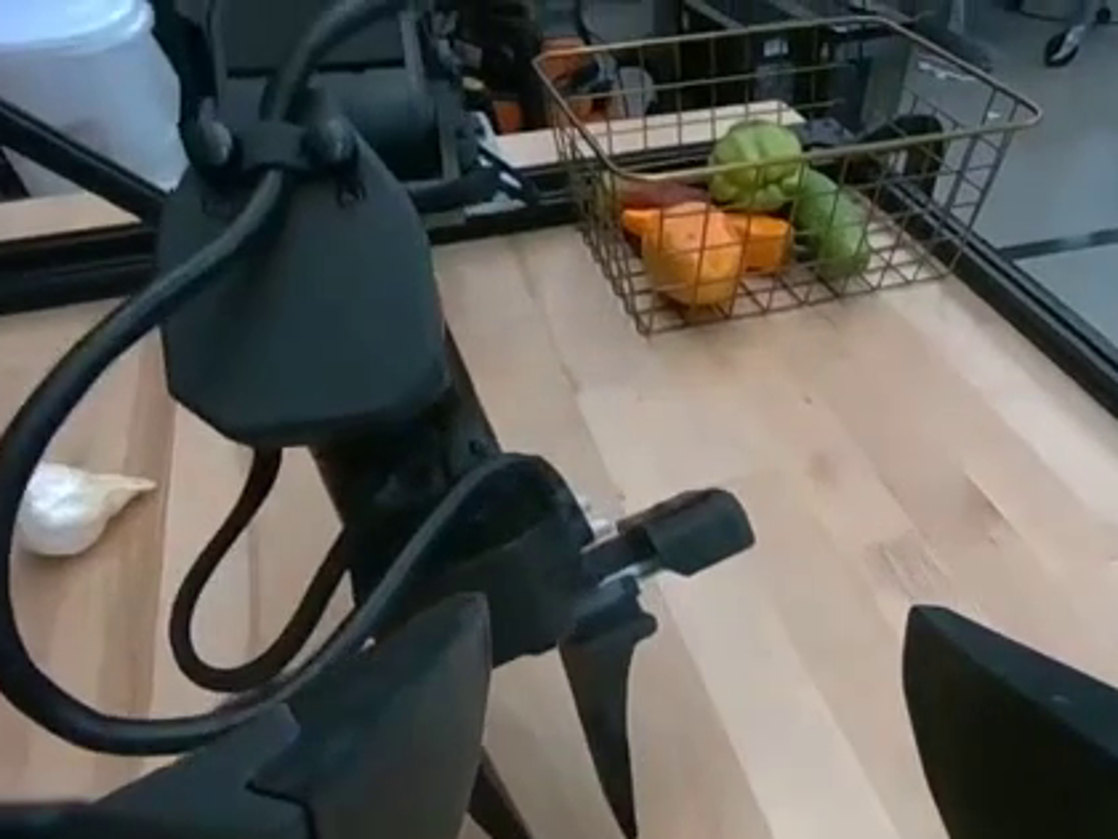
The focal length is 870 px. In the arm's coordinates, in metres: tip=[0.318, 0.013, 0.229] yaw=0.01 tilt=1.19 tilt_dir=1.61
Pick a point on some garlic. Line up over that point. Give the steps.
Garlic: pixel (73, 502)
Where the gripper would land: below the picture
Offset right in the picture ≈ -0.296 m
Offset up in the picture ≈ 0.231 m
Picture right, in the arm's axes = (cos(yaw), sin(yaw)) = (cos(0.01), sin(0.01)) = (1.000, 0.010)
Picture up, in the arm's axes = (-sin(yaw), cos(yaw)) = (-0.010, 1.000)
Move = offset right × picture right + offset up × picture up = -0.296 × (1.000, 0.010) + 0.231 × (-0.010, 1.000) = (-0.298, 0.228) m
Goal = tip + move = (0.318, 0.013) + (-0.298, 0.228) = (0.020, 0.241) m
Length of the move = √((-0.298)² + 0.228²) = 0.375 m
Lined up to begin with (within 0.02 m)? 0.375 ≥ 0.02, so no
